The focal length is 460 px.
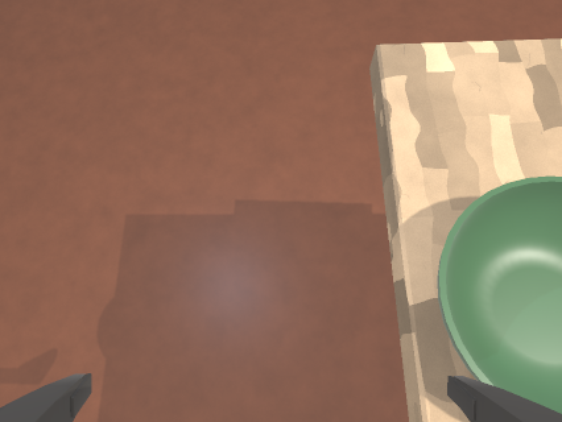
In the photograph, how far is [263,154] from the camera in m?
1.165

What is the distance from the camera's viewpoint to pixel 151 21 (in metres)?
1.346

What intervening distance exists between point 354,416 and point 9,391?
724 mm

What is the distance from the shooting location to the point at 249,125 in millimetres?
1200

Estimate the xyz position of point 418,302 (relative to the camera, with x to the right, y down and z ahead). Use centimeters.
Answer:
(7.3, 4.9, 25.2)

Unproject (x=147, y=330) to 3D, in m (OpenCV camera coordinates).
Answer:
(-0.297, 0.264, 0.982)

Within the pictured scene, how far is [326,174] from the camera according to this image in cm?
114.5

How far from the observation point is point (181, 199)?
3.643 feet

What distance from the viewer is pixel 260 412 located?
924mm

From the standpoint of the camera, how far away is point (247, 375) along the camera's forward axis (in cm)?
95.2

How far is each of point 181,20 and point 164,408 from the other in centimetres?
107.3

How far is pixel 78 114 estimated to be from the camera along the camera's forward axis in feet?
3.967
